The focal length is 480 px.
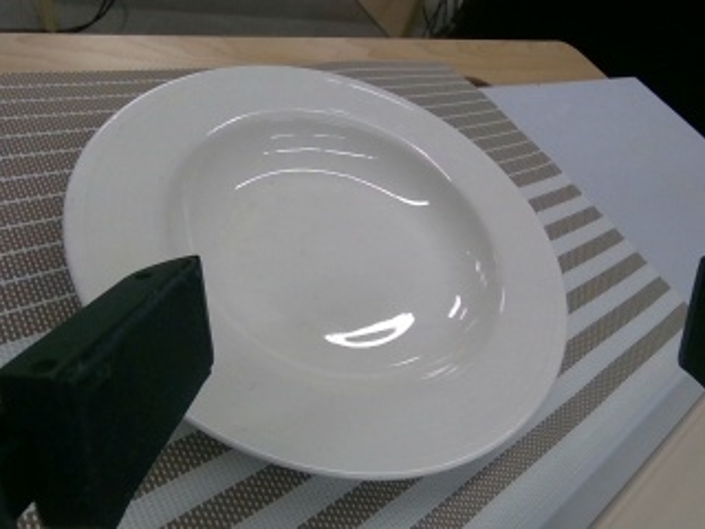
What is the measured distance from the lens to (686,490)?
0.215 m

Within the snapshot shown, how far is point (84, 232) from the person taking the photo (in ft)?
0.551

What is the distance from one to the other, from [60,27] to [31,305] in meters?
1.546

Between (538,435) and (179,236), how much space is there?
17.9 cm

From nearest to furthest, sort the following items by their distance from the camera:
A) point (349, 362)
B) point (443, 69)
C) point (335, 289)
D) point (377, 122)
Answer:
point (349, 362), point (335, 289), point (377, 122), point (443, 69)

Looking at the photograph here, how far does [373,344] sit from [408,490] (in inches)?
2.36

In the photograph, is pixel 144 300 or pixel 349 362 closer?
pixel 144 300

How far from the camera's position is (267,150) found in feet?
0.805

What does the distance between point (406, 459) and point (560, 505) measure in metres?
0.092

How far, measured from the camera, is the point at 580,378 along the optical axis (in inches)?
9.51

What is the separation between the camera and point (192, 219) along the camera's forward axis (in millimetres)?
208

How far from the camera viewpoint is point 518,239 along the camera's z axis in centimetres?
24.2

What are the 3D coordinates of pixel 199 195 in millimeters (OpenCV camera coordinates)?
(-66, -30, 215)

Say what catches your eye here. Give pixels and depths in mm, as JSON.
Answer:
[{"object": "plate", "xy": [311, 254], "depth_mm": 232}]

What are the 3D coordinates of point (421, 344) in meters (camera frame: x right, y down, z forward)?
(0.032, 0.036, 0.213)

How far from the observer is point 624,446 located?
22.3 centimetres

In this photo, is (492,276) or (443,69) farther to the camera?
(443,69)

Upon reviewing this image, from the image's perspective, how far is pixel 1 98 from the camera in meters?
0.240
